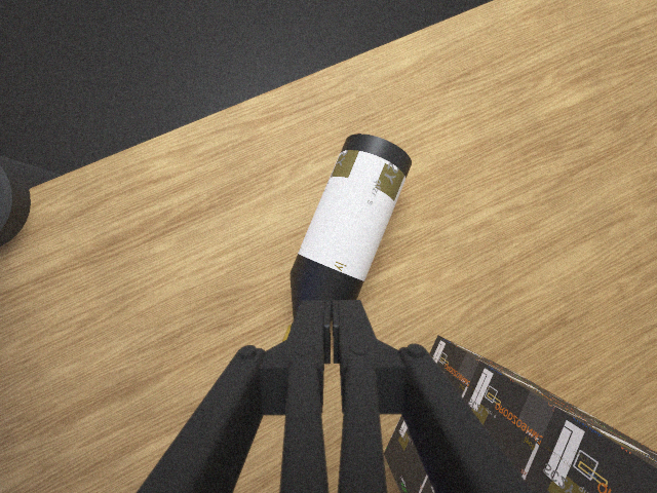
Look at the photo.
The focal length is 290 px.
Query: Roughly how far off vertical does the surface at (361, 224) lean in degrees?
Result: Approximately 80°.
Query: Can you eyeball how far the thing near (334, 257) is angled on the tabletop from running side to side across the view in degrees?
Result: Approximately 67°.
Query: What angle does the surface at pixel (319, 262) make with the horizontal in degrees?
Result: Approximately 26°.
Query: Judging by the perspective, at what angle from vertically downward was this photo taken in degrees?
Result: Approximately 7°.
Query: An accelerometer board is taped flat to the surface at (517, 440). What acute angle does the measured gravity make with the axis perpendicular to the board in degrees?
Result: Approximately 90°.
